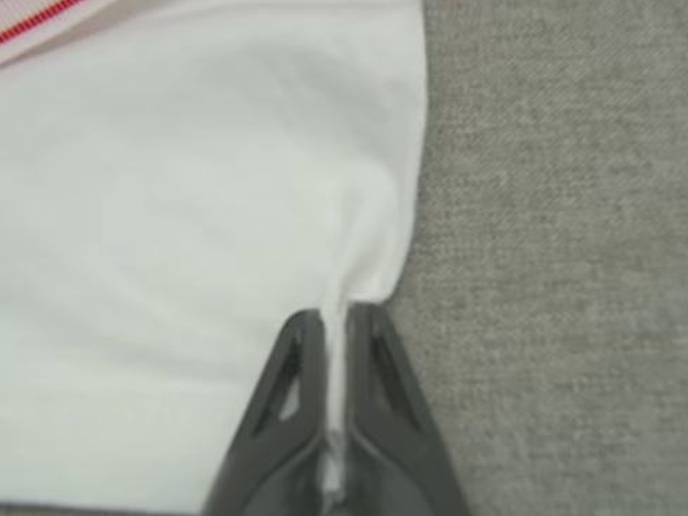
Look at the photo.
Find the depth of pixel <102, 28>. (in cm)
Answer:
11.8 centimeters
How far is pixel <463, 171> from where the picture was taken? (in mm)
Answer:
105 millimeters
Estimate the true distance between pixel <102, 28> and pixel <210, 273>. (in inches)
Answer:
2.1 inches
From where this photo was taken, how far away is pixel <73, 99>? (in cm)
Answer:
11.1 centimeters
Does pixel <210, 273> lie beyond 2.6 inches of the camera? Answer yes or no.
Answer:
Yes
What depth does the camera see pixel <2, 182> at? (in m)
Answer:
0.105 meters
